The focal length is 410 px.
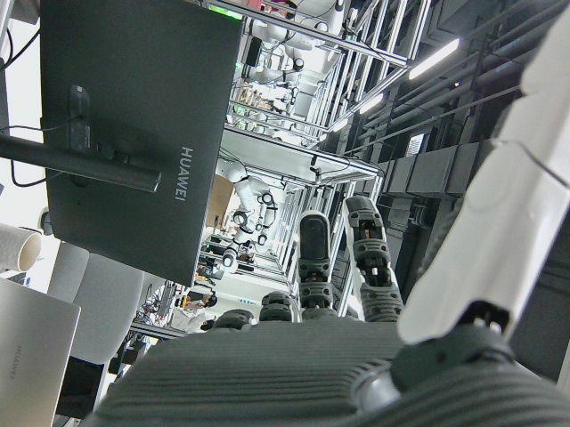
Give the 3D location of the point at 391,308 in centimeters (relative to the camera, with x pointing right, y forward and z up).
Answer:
(4.2, 16.6, -3.7)

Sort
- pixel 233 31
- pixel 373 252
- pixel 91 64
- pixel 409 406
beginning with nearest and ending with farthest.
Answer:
pixel 409 406 < pixel 373 252 < pixel 233 31 < pixel 91 64

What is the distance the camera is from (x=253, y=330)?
95 mm

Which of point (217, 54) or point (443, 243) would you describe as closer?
point (443, 243)

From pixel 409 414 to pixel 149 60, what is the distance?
24.74 inches

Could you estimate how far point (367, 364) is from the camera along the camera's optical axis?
8.1 centimetres

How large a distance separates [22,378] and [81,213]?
358 mm

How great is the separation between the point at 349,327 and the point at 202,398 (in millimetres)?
37

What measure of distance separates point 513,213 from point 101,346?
1.741 m

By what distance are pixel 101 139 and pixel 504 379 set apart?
714 mm

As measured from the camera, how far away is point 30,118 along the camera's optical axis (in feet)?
2.401

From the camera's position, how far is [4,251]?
2.441ft

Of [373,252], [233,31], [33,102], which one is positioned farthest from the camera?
[33,102]

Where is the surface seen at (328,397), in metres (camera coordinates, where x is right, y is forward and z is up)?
(0.007, 0.072, -0.032)

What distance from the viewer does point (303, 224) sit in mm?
228

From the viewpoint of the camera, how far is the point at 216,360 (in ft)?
0.273

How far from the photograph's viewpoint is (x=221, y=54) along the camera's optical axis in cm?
57.3

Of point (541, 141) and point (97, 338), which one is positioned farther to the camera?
point (97, 338)

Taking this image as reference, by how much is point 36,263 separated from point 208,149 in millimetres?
614

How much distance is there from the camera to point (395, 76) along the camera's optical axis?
2.149 m

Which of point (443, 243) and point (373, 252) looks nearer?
point (443, 243)

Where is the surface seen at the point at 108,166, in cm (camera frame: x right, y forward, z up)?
(-26.3, 61.1, 7.4)

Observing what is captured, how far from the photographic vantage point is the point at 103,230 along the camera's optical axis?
774mm
